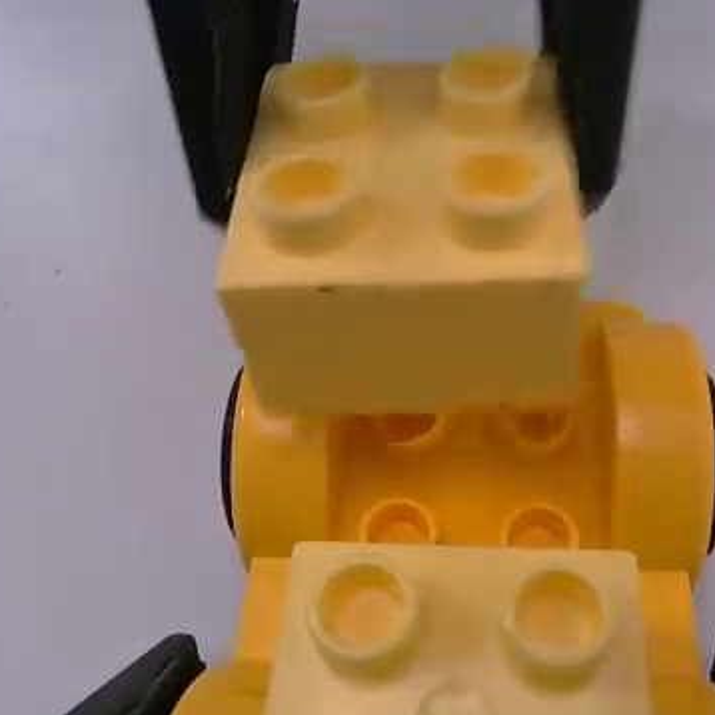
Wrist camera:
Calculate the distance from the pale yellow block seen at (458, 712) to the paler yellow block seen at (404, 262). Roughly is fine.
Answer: 4 cm
